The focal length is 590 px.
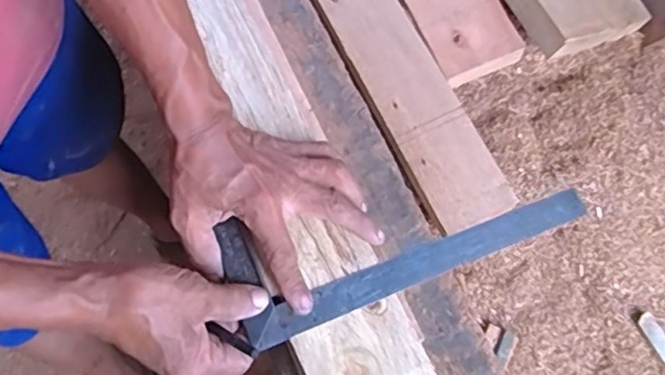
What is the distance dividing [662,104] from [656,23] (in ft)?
0.37

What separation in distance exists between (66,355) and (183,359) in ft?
1.84

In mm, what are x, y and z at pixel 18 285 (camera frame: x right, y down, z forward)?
(-194, 61, 368)

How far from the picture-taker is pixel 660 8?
781mm

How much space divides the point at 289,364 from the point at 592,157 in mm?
475

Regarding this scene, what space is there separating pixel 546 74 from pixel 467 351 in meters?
0.44

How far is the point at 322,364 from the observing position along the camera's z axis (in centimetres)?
44.6

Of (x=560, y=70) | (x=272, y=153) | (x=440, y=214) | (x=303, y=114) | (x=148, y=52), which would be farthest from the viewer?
(x=560, y=70)

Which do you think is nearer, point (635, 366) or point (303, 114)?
point (303, 114)

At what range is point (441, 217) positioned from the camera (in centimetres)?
65.7

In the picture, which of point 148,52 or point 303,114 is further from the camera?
point 303,114

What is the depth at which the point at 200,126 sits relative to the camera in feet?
1.45

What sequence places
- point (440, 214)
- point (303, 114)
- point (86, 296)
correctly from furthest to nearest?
point (440, 214) → point (303, 114) → point (86, 296)

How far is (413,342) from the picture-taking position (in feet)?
1.48

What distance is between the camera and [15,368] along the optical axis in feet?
3.54

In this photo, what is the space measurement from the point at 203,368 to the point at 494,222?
0.849 ft

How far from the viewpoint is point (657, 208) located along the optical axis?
0.74 metres

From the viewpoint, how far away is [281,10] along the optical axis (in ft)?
2.14

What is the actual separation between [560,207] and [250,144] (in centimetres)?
26.7

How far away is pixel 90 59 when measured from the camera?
730 millimetres

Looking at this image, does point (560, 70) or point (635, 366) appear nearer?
point (635, 366)

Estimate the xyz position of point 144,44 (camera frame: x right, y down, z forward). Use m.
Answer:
(-0.132, -0.100, 0.417)

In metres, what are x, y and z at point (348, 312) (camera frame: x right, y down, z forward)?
(0.013, 0.098, 0.459)
